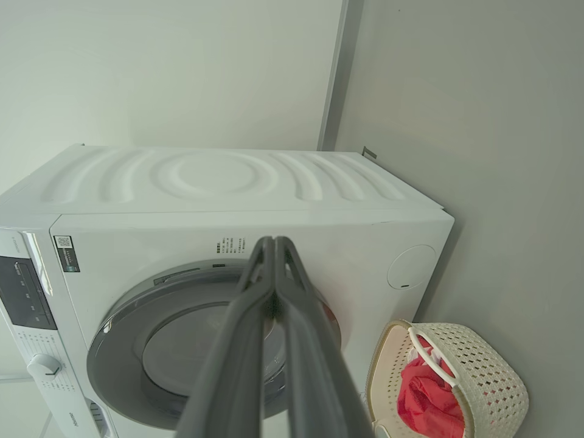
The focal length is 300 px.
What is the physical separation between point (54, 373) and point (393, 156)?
3.131ft

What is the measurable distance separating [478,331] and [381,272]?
0.20 m

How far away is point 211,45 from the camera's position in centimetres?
90.0

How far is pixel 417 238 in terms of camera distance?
0.56 metres

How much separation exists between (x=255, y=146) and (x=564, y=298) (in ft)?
2.92

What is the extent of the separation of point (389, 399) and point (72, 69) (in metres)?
1.23

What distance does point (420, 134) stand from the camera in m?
0.76

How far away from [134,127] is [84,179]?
1.435 feet

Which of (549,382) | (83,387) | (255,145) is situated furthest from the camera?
(255,145)

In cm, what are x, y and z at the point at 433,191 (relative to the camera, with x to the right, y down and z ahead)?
(31.8, -6.2, 70.9)

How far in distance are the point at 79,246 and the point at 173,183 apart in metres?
0.23

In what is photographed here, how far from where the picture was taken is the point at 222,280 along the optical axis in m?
0.48

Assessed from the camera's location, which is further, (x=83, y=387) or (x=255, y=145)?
(x=255, y=145)

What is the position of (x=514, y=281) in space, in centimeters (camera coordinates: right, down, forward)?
(36.4, 10.3, 50.3)

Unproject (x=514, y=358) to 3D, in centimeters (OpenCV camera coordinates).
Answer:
(36.1, 22.5, 48.3)

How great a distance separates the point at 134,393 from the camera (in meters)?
0.56

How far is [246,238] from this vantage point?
19.10 inches

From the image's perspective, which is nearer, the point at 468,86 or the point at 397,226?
the point at 397,226

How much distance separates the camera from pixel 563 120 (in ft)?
1.50

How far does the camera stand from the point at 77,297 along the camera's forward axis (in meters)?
0.47

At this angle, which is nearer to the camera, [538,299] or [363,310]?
[538,299]

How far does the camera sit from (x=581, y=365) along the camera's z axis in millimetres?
394

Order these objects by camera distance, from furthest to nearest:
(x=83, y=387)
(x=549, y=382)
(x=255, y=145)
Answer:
1. (x=255, y=145)
2. (x=83, y=387)
3. (x=549, y=382)
